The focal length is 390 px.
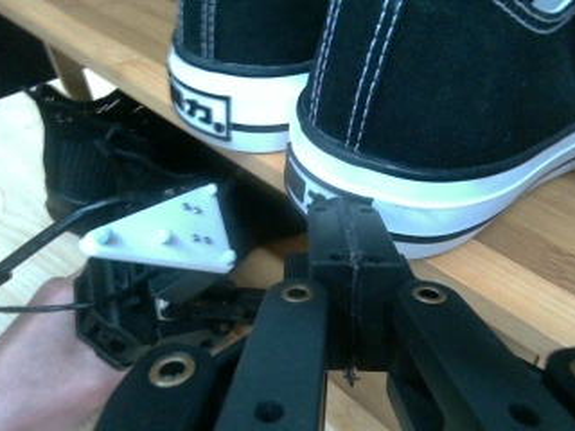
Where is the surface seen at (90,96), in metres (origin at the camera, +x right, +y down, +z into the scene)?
(-0.181, -0.110, 0.364)

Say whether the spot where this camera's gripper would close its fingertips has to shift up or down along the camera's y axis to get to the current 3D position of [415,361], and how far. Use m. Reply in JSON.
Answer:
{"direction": "down", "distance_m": 0.018}

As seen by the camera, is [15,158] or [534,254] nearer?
[534,254]

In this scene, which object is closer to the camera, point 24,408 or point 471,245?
point 471,245

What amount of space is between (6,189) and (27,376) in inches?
10.28

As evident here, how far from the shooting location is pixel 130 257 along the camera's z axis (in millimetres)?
157

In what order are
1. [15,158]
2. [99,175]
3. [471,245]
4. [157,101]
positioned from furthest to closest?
[15,158], [99,175], [157,101], [471,245]

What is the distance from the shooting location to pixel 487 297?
11.2cm

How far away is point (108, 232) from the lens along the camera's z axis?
0.151m

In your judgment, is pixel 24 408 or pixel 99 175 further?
pixel 99 175

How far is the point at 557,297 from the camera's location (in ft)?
0.368

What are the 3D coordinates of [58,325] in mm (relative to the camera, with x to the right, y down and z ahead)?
(-126, 61, 219)

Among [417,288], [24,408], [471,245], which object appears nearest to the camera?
[417,288]

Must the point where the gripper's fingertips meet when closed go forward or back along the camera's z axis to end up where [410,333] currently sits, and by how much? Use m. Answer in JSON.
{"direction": "back", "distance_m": 0.046}

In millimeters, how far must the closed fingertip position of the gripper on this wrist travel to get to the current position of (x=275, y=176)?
44

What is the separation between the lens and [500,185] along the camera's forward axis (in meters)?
0.115

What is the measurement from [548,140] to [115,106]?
31.5 centimetres

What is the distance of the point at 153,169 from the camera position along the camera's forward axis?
9.60 inches

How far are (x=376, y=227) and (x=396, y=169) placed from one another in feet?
0.089

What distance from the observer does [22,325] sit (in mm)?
219

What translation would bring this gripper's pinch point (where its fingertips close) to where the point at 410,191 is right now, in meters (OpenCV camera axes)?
(0.022, -0.013, -0.003)

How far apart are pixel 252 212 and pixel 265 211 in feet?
0.040

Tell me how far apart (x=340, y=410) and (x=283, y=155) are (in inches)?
7.60

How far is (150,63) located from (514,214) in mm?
178

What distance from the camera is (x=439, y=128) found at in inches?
4.17

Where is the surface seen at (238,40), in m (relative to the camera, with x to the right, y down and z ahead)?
(-0.015, -0.055, 0.122)

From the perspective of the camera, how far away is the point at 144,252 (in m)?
0.162
